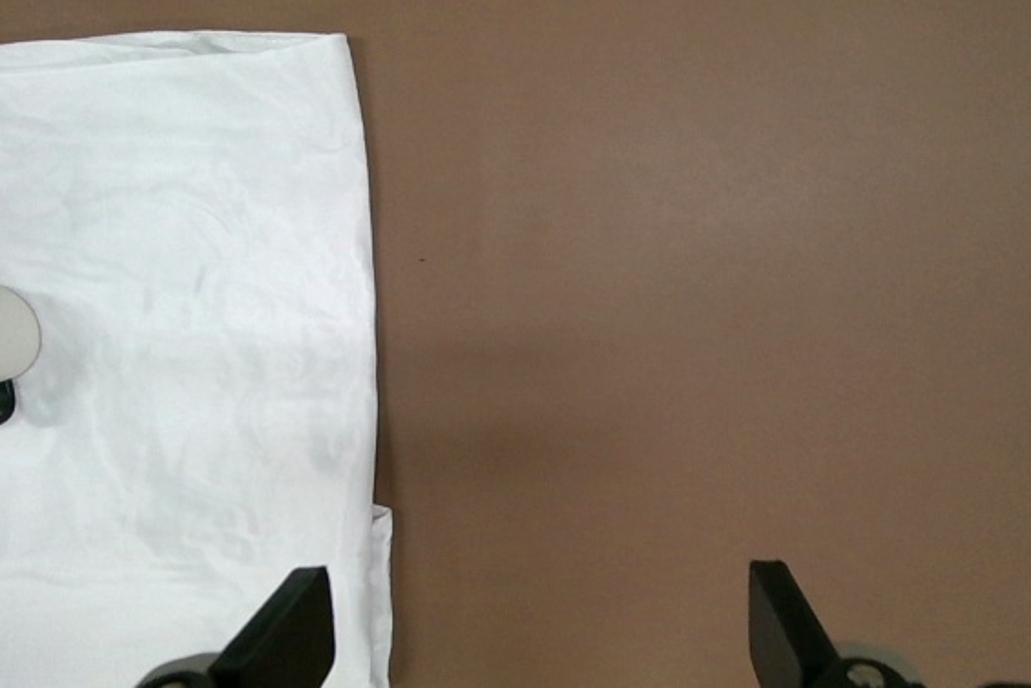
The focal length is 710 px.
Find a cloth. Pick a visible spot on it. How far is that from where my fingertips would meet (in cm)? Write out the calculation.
Where the fingertips would meet: at (541, 575), depth: about 16.4 cm
Cloth: at (185, 353), depth: about 61.6 cm
Forward = object depth - fingertip depth = 61.6 - 16.4 = 45.2 cm
Right of the fingertips: about -34.3 cm
Down from the fingertips: about -2.9 cm
Straight-line distance = sqrt(forward^2 + right^2 + down^2) = sqrt(45.2^2 + (-34.3)^2 + (-2.9)^2) = 56.8 cm
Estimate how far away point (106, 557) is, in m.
0.622
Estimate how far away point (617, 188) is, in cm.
60.0
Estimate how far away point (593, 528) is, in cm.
62.6
